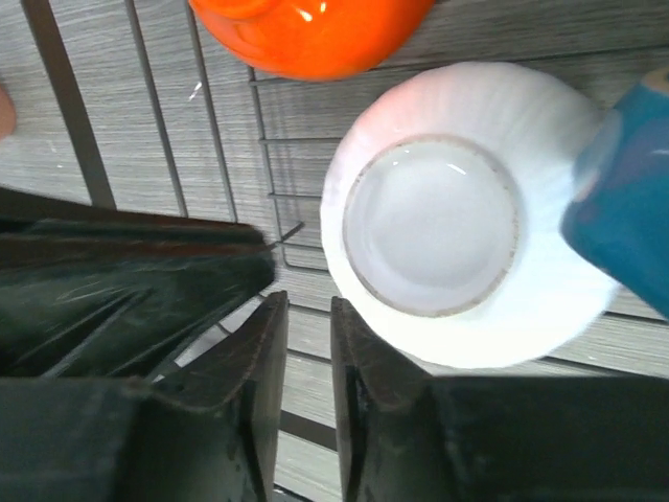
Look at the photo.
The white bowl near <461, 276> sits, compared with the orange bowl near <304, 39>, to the right in the photo.
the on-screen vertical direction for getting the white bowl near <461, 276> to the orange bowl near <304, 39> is up
